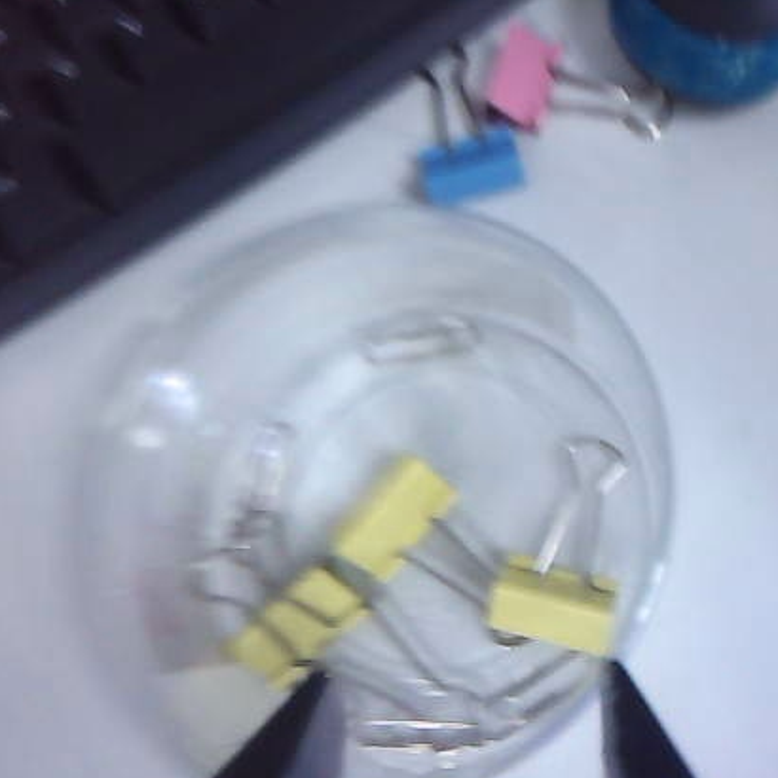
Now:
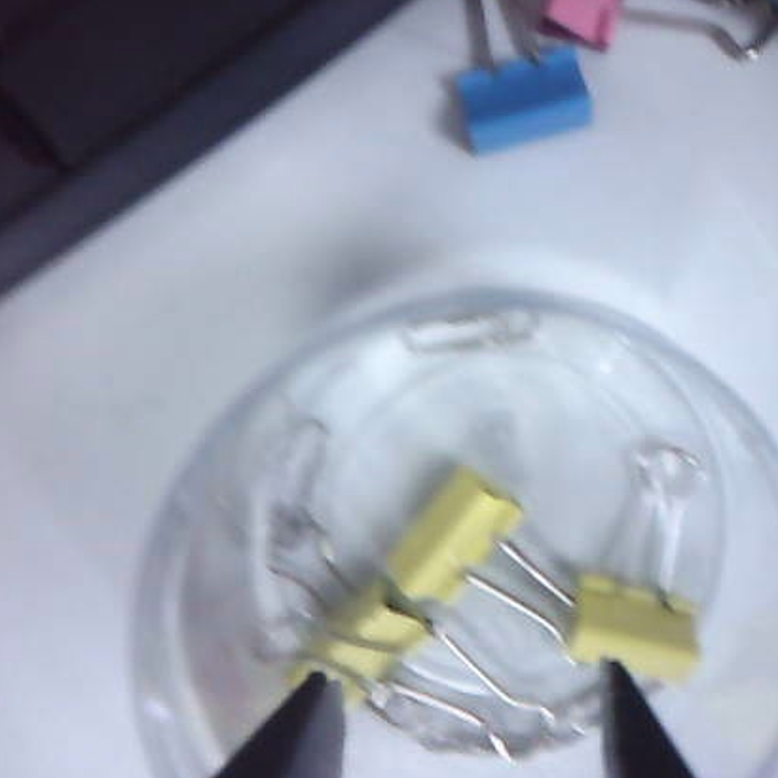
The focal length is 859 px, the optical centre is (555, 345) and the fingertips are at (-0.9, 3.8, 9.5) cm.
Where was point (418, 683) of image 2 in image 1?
[355, 666]
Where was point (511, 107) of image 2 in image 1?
[458, 165]
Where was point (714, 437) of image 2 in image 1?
[634, 431]
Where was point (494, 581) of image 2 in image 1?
[428, 562]
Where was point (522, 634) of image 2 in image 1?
[455, 618]
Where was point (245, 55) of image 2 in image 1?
[252, 131]
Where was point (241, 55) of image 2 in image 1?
[249, 131]
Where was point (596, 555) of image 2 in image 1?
[525, 539]
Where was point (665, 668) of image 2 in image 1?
[588, 640]
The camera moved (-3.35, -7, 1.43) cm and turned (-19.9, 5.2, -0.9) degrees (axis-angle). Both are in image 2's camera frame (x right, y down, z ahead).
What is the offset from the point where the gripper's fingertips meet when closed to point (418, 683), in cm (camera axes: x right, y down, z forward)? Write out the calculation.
Match in image 1: (355, 666)
Lens distortion: small
Corrected for the turn = (355, 666) rotated by (19.9, -5.2, 0.9) degrees = (283, 354)
Parallax in y = 354 - 683 = -329 px
Pixels from centre = 354 - 345 = 9 px
Depth = (focal length * move down - pixels from centre * move ahead) / parallax = (859 * (-7) - 9 * 1.43) / (-329) = (-6013 - 12.87) / (-329) = -6025.87 / (-329) = 18.3 cm
Right of the camera = (x - centre x) * depth / focal length = (418 - 555) * 18.3 / 859 = -2.9 cm
Down from the camera = (y - centre y) * depth / focal length = (683 - 345) * 18.3 / 859 = 7.2 cm
Offset = (right, down, depth) - fingertips = (-2.9, 7.2, 18.3) - (-0.9, 3.8, 9.5) = (-2.0, 3.4, 8.8) cm
Is that point where the fingertips would close? no
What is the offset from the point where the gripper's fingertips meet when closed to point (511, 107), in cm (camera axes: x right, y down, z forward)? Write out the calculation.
Match in image 1: (458, 165)
Lens distortion: small
Corrected for the turn = (458, 165) rotated by (19.9, -5.2, 0.9) degrees = (362, -195)
Parallax in y = -195 - 107 = -302 px
Pixels from centre = -195 - 345 = -540 px
Depth = (focal length * move down - pixels from centre * move ahead) / parallax = (859 * (-7) - (-540) * 1.43) / (-302) = (-6013 - (-772.2)) / (-302) = -5240.8 / (-302) = 17.4 cm
Right of the camera = (x - centre x) * depth / focal length = (511 - 555) * 17.4 / 859 = -0.9 cm
Down from the camera = (y - centre y) * depth / focal length = (107 - 345) * 17.4 / 859 = -4.8 cm
Offset = (right, down, depth) - fingertips = (-0.9, -4.8, 17.4) - (-0.9, 3.8, 9.5) = (0.0, -8.6, 7.9) cm
Is that point where the fingertips would close? no
